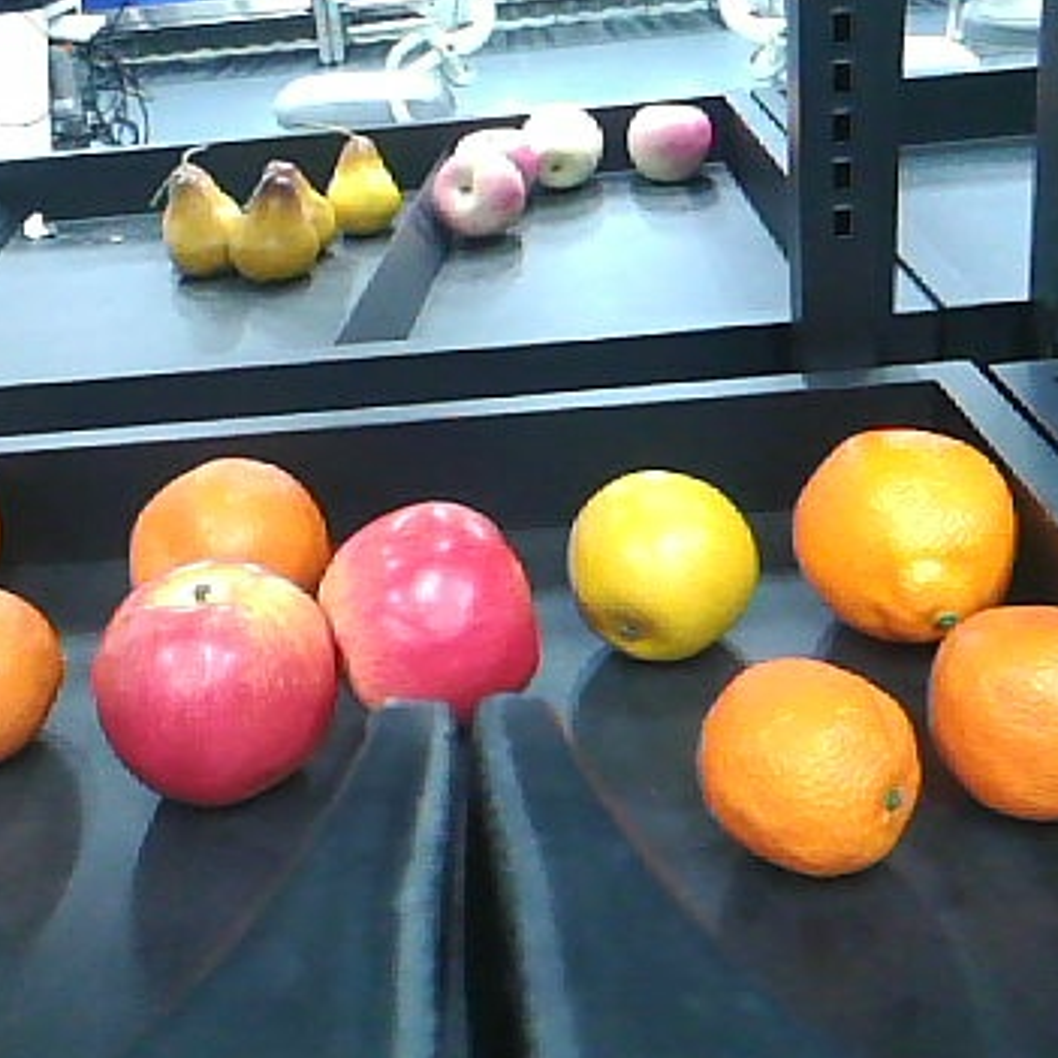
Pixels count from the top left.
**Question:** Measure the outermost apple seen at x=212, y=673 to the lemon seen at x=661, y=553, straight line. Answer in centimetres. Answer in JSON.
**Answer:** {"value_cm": 19.9}

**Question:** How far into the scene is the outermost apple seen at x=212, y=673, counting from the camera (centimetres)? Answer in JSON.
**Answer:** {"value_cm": 57.0}

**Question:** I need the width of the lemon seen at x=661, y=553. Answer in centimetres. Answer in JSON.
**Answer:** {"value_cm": 8.3}

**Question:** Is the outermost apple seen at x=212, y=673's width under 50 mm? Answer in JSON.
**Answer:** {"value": false}

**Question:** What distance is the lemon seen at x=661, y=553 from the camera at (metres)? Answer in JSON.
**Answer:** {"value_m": 0.641}

